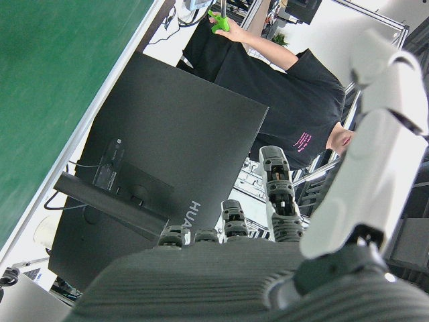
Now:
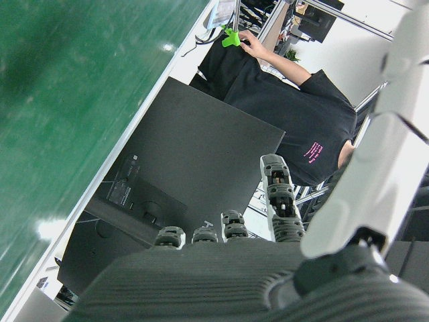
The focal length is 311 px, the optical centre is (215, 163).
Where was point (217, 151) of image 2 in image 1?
[202, 130]
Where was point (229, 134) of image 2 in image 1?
[213, 112]
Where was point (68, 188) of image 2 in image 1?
[33, 158]
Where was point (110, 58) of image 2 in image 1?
[65, 13]
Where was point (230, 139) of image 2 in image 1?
[215, 117]
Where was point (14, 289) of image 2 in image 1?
out of view
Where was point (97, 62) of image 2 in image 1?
[50, 17]
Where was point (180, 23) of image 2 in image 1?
out of view
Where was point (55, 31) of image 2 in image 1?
out of view
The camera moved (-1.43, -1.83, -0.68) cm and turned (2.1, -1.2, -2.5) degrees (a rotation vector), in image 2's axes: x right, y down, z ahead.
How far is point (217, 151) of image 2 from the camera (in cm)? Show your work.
In image 1: (202, 130)
Lens distortion: small
Without the rotation = (202, 130) rotated by (-2.1, 1.2, 2.5) degrees = (210, 141)
Disparity in y = 141 - 151 = -10 px
Pixels from centre = 141 - 163 = -22 px
Depth = (focal length × move down - pixels from centre × move ahead) / disparity = (311 × (-1.83) - (-22) × (-0.68)) / (-10) = (-569.13 - 14.96) / (-10) = -584.09 / (-10) = 58.4 cm
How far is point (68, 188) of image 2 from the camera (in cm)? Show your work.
In image 1: (33, 158)
Lens distortion: small
Without the rotation = (33, 158) rotated by (-2.1, 1.2, 2.5) degrees = (42, 162)
Disparity in x = 42 - 68 = -26 px
Pixels from centre = 42 - 215 = -173 px
Depth = (focal length × move right - pixels from centre × move ahead) / disparity = (311 × (-1.43) - (-173) × (-0.68)) / (-26) = (-444.73 - 117.64) / (-26) = -562.37 / (-26) = 21.6 cm
